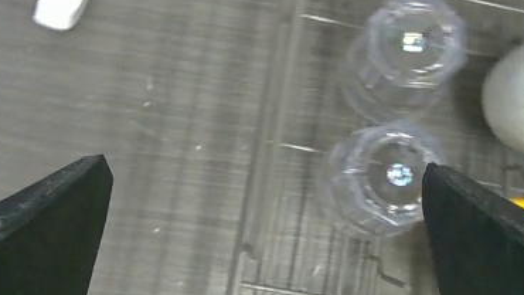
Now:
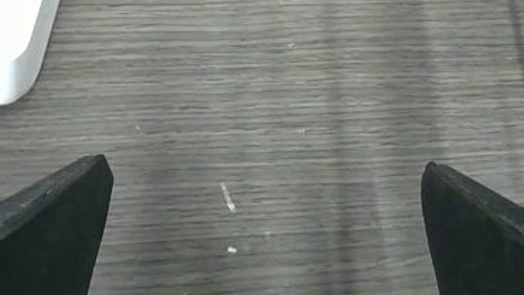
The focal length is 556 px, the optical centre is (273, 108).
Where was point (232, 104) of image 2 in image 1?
[159, 45]
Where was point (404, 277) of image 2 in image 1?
[212, 129]
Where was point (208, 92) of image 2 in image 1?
[150, 38]
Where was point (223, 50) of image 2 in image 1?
[161, 20]
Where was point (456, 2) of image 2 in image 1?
[274, 17]
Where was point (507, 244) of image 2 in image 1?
on the gripper
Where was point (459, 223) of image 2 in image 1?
on the gripper
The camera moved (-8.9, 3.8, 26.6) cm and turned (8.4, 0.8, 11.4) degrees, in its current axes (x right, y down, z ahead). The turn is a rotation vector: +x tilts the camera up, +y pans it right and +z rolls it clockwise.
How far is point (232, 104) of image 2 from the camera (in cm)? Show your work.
In image 1: (159, 45)
Lens distortion: small
With the camera's turn undone = (159, 45) rotated by (-8.4, -0.8, -11.4) degrees = (149, 151)
Disparity in x = 149 − 232 = -83 px
Pixels from centre = 149 − 273 = -124 px
Depth = (focal length × move right − pixels from centre × move ahead) ÷ disparity = (556 × (-8.9) − (-124) × 26.6) ÷ (-83) = (-4948.4 − (-3298.4)) ÷ (-83) = -1650 ÷ (-83) = 19.9 cm
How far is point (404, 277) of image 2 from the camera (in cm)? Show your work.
In image 1: (212, 129)
Lens distortion: small
With the camera's turn undone = (212, 129) rotated by (-8.4, -0.8, -11.4) degrees = (217, 224)
Disparity in x = 217 − 404 = -187 px
Pixels from centre = 217 − 273 = -56 px
Depth = (focal length × move right − pixels from centre × move ahead) ÷ disparity = (556 × (-8.9) − (-56) × 26.6) ÷ (-187) = (-4948.4 − (-1489.6)) ÷ (-187) = -3458.8 ÷ (-187) = 18.5 cm
